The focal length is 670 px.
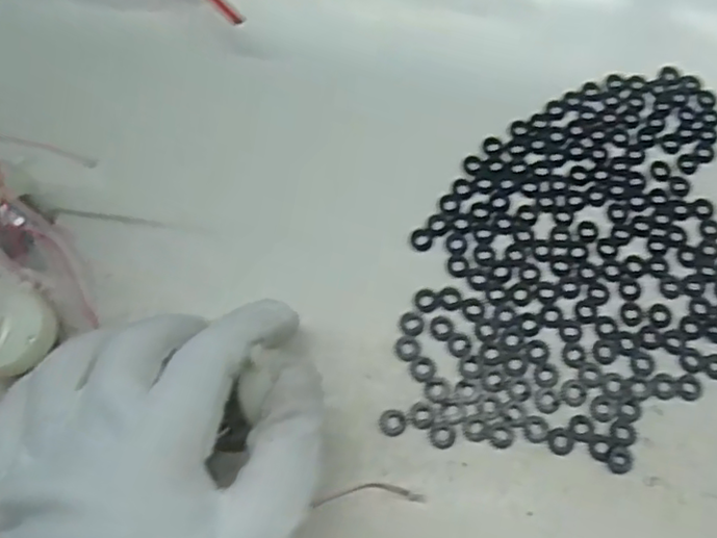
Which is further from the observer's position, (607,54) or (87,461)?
(607,54)

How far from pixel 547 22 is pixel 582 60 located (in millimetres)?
27

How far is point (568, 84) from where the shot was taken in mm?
314

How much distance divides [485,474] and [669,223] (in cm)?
13.8

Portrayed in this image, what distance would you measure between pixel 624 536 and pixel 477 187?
0.156 meters

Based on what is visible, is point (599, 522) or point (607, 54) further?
point (607, 54)

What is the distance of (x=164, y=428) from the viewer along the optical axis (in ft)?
0.691

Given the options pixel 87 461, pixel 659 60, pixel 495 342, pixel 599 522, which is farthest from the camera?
pixel 659 60

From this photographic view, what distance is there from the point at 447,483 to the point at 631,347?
0.307 ft

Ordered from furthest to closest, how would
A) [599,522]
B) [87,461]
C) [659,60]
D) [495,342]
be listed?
[659,60] → [495,342] → [599,522] → [87,461]

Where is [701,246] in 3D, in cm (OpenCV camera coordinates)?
(15.0, -1.0, 27.8)

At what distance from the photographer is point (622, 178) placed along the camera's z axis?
294 millimetres

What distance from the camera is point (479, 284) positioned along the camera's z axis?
0.910 ft

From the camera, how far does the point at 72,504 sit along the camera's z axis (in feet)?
0.670

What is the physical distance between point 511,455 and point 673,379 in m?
0.074

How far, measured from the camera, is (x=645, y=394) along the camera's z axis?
9.99 inches

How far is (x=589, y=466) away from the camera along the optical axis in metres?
0.244

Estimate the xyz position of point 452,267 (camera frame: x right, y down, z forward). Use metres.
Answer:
(0.040, 0.000, 0.281)

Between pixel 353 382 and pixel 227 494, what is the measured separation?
0.072 m

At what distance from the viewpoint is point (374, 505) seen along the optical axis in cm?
24.0

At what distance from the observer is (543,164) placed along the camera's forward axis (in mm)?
299

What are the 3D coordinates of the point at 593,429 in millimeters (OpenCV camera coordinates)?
(92, 63, 250)

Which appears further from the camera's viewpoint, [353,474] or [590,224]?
[590,224]
